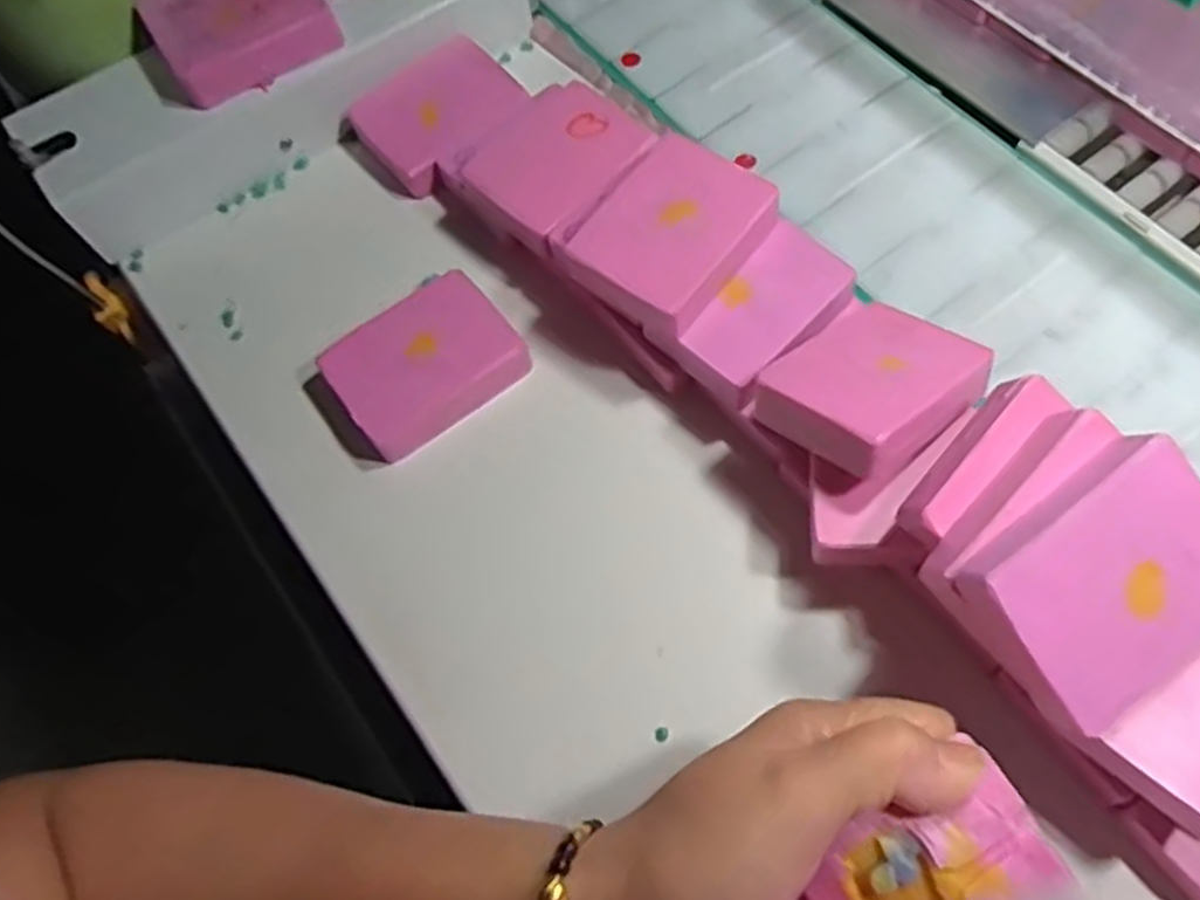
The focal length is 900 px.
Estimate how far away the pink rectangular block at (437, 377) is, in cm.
40.0
